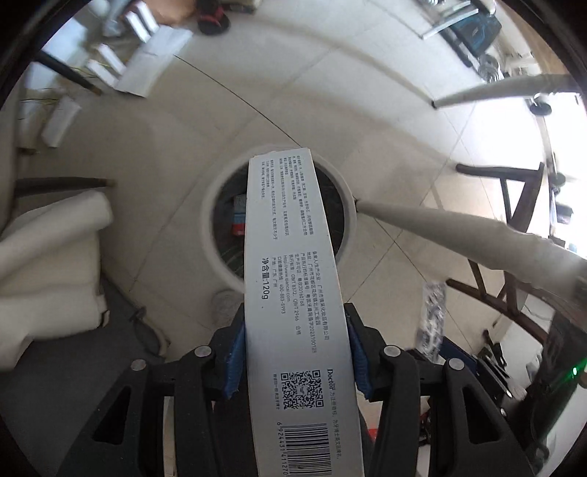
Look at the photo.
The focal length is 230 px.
Which has more distance from the camera: the round white trash bin or the point at (371, 215)? (Use "skip" if it's out of view.)
=> the point at (371, 215)
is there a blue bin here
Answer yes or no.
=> no
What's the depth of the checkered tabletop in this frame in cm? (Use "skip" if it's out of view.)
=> skip
